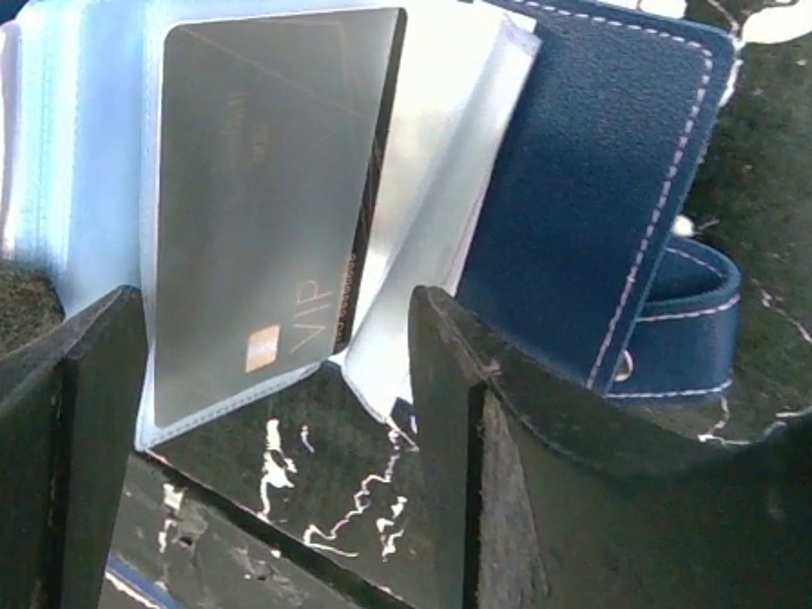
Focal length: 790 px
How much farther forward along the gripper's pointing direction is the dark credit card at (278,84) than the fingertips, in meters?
About 0.023 meters along the axis.
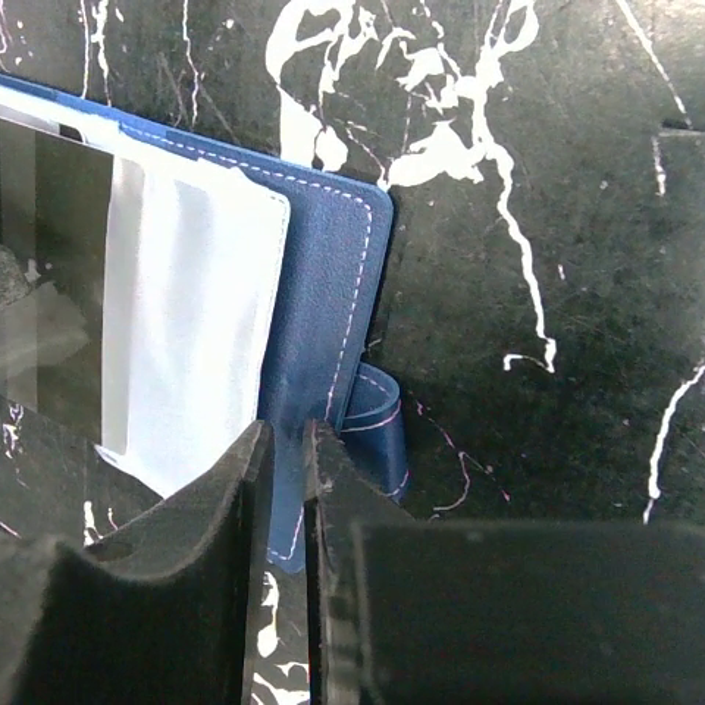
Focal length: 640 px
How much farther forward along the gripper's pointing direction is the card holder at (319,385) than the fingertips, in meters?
About 0.010 meters along the axis.
